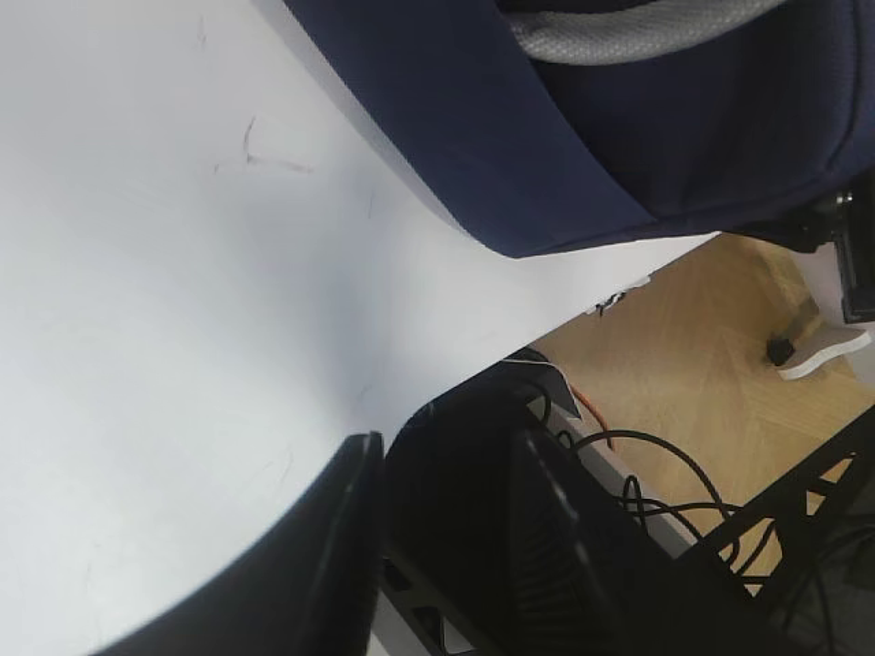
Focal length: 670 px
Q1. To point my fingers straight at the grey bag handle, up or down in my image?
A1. up

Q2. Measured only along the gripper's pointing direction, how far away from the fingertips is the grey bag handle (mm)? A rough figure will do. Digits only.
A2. 116

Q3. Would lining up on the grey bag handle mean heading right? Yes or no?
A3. yes

